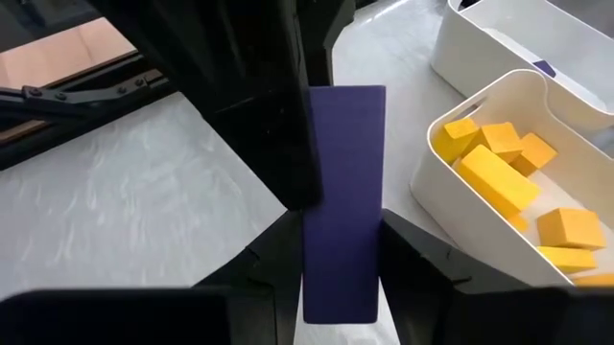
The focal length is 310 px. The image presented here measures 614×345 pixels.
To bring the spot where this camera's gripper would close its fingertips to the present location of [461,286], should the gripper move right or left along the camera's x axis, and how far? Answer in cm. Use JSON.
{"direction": "right", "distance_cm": 1.9}

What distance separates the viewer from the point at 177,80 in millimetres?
75

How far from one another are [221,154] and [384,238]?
0.269 metres

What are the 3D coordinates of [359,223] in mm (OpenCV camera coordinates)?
(15, 15, 89)

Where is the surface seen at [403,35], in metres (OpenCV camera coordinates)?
(0.129, -0.185, 0.421)

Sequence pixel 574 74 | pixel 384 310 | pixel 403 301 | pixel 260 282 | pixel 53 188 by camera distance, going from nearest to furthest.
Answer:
pixel 260 282
pixel 403 301
pixel 384 310
pixel 53 188
pixel 574 74

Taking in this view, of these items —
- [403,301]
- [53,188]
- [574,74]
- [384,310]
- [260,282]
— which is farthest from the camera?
[574,74]

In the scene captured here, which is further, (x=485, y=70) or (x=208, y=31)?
(x=485, y=70)

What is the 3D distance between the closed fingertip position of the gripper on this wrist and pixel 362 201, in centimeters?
2.4

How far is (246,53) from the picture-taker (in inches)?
2.91

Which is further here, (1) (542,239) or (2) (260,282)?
(1) (542,239)

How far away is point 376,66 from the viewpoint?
1.291 feet

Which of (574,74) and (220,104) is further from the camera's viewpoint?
(574,74)

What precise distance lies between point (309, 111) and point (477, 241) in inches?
8.95

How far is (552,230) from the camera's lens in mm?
265

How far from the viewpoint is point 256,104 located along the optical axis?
80 mm

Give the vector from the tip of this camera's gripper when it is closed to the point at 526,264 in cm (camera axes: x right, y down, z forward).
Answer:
(14.1, 4.5, 10.6)

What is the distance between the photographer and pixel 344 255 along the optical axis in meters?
0.091

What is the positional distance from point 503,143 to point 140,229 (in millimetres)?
342

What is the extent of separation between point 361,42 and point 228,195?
268mm

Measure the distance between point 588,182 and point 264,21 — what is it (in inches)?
13.39

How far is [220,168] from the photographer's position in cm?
32.5

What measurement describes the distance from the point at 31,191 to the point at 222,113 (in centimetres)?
34.9

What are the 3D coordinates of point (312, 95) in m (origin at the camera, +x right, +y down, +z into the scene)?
(0.001, -0.022, 0.087)

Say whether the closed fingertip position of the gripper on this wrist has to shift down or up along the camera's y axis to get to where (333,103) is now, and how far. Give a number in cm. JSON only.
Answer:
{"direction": "up", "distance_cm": 3.8}

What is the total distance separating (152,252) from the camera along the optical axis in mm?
282

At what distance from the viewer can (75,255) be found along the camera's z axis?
281 mm
